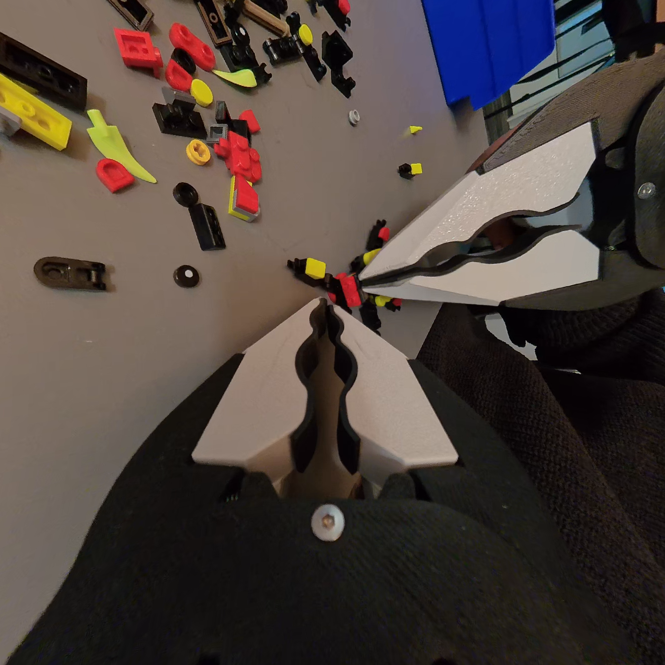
What distance is the spot at pixel (147, 163) from the camera at in centimeters? No need to be exact.
=> 9
Let me know the depth of the grey table @ (108, 360). (Unit: centimeters) No need to be exact.
=> 8
Which one is more in the foreground, the spot at pixel (40, 572) or the blue bin @ (486, 46)?
=> spot at pixel (40, 572)
How far does the spot at pixel (108, 446) lie from the point of view of this shot in centimeters? No need to be exact.
=> 8
The spot at pixel (440, 270) — depth in centimeters? No need to be exact.
=> 13
Which has the larger depth value, the spot at pixel (431, 453) or the spot at pixel (168, 66)?
=> spot at pixel (168, 66)
